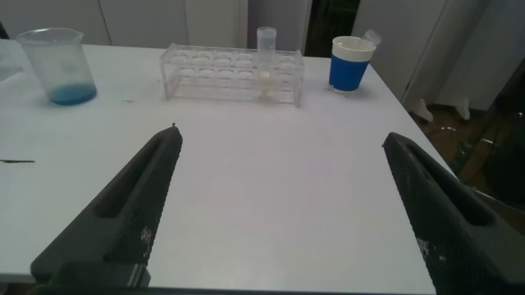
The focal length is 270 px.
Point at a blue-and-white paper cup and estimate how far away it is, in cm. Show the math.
Location: (353, 48)
Endpoints: (350, 90), (354, 37)
Apparent size = √((354 - 350)² + (90 - 37)²) = 53 px
Actual size ≈ 10.0 cm
Depth = focal length × actual size / apparent size = 270 × 10.0 / 53 = 50.9 cm
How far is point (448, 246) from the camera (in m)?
0.078
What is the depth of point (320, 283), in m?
0.245
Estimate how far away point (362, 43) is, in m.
0.494
